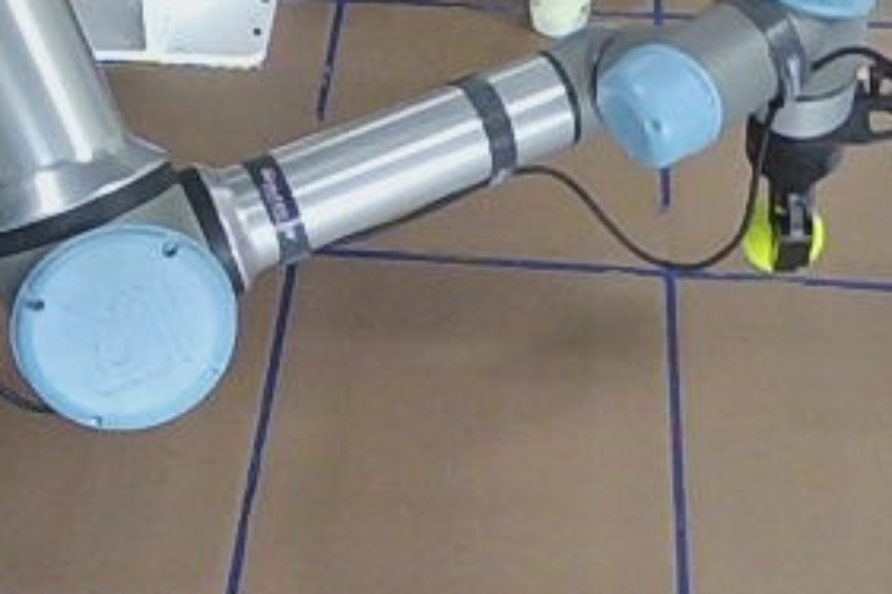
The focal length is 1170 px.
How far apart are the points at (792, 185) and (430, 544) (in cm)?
44.7
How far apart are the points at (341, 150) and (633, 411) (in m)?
0.47
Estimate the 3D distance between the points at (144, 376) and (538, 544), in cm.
53.0
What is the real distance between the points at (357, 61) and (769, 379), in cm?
61.8
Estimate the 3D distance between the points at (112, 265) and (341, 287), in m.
0.63
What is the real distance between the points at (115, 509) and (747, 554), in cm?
57.8
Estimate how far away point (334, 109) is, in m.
1.38
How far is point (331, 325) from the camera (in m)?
1.20
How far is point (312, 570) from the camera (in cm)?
105.0
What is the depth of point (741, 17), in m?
0.76
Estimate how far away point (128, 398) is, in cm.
62.9
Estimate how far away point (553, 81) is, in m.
0.85
